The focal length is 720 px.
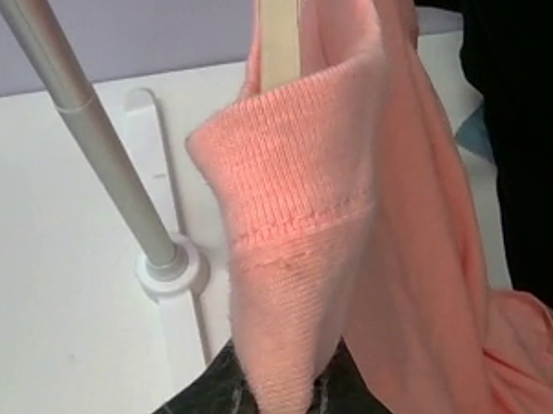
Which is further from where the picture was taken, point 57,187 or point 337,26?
point 57,187

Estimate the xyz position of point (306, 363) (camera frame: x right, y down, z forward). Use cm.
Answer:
(0.5, 2.3, 10.5)

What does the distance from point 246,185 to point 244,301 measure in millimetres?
17

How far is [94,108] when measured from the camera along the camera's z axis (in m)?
0.411

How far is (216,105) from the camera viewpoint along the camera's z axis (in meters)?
0.708

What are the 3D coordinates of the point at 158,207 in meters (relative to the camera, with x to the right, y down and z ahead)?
(-0.103, 0.002, 0.640)

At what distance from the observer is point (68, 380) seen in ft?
1.949

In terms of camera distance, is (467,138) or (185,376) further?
(467,138)

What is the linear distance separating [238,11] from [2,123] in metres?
0.259

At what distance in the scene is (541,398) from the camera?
485mm

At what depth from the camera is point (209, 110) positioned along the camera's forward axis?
2.317 feet

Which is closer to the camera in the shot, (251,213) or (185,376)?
(251,213)

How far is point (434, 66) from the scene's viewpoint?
0.698 metres

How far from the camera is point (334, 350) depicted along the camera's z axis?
11.3cm

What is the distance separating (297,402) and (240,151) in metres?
0.036

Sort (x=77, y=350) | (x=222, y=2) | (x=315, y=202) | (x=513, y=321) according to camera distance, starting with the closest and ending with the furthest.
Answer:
(x=315, y=202), (x=513, y=321), (x=77, y=350), (x=222, y=2)

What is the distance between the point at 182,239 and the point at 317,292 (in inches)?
20.39

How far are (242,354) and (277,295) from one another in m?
0.011

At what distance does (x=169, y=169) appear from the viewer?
66.6 centimetres

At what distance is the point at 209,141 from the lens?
0.340 feet

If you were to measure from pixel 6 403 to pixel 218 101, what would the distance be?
332 millimetres

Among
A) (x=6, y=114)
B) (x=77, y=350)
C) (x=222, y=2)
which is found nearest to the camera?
(x=77, y=350)

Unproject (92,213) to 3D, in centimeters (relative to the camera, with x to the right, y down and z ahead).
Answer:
(-16.6, 0.7, 66.7)
